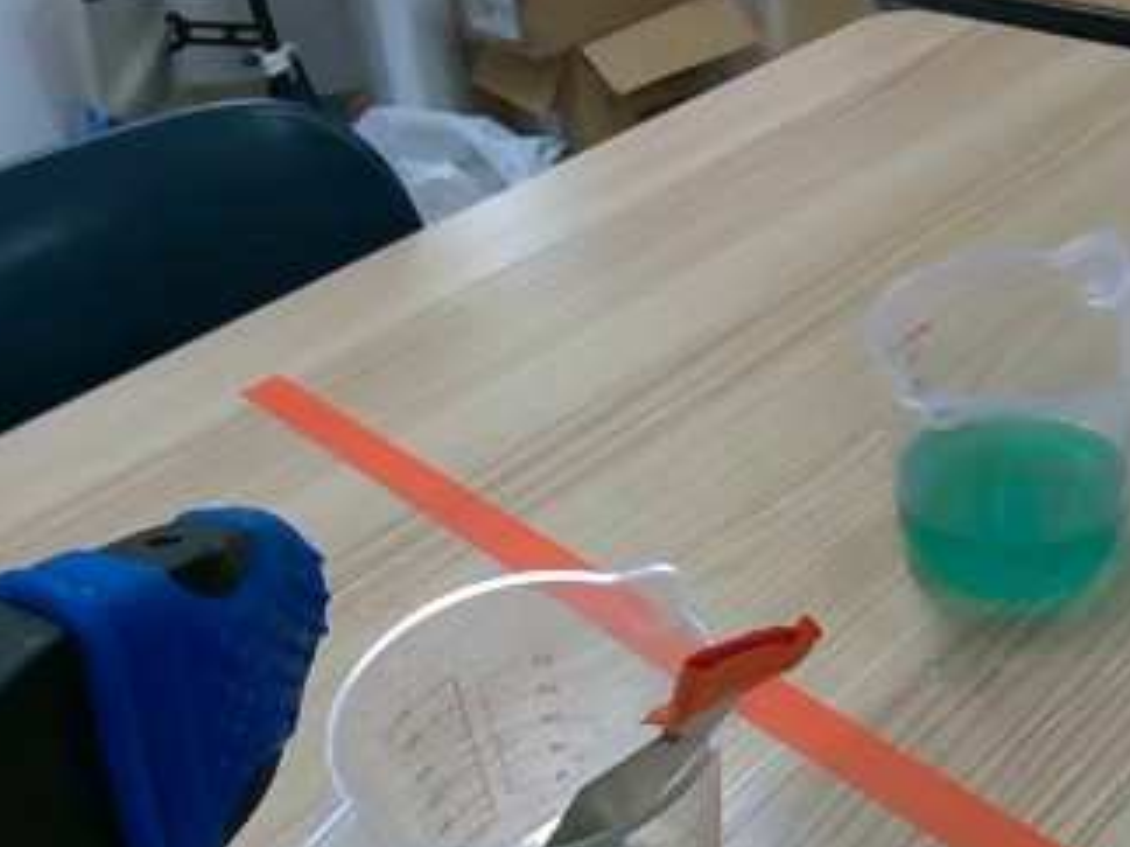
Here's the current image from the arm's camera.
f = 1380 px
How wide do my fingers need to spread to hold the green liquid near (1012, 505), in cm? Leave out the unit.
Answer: 7.0
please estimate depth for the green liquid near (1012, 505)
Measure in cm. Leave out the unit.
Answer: 42.5
